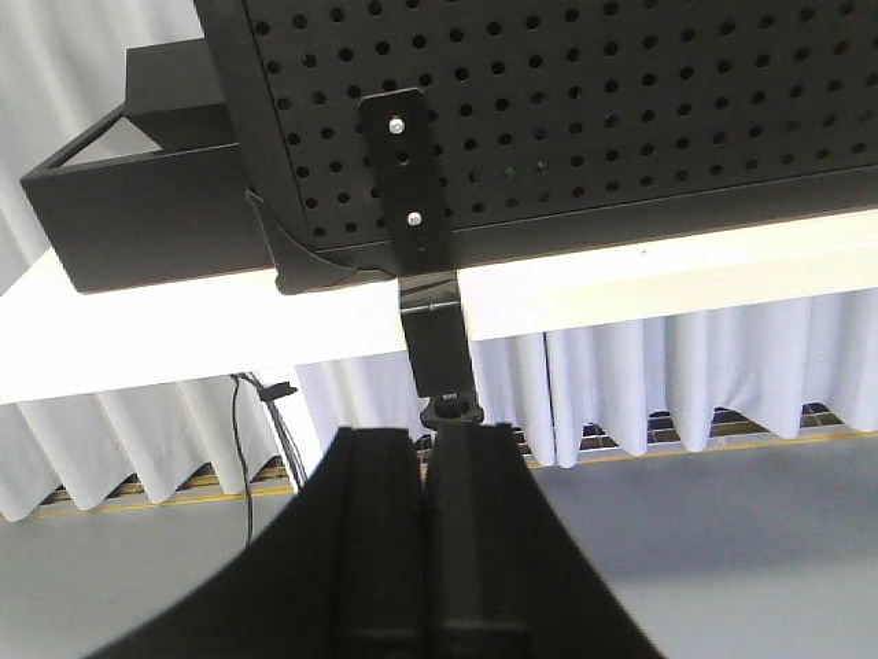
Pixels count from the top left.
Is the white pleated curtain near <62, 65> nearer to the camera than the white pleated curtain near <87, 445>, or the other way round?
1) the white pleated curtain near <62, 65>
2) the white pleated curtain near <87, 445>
1
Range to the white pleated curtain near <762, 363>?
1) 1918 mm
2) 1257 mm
2
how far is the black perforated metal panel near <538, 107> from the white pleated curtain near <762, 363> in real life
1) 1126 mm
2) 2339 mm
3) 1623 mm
1
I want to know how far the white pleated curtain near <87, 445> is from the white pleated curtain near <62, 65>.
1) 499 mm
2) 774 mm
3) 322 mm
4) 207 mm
2
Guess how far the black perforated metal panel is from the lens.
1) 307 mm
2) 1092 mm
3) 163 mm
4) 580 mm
1
